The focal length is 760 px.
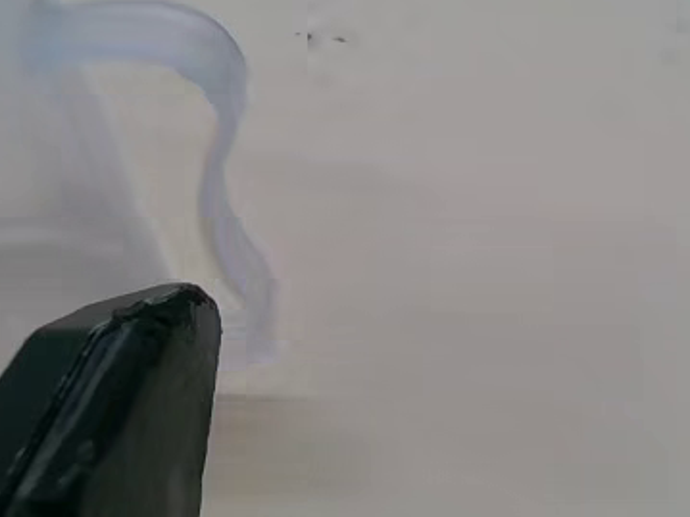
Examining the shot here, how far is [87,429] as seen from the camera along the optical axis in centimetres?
6.3

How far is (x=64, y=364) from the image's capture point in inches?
2.76

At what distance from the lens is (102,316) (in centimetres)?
7.9

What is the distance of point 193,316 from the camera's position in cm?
9.0

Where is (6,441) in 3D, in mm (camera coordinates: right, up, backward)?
(-27, -15, -62)

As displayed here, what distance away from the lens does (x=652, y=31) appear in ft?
0.933

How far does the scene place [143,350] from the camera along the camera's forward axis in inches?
2.90

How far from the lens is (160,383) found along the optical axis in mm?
75

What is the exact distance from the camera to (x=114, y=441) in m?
0.064

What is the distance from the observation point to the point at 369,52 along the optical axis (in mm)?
267
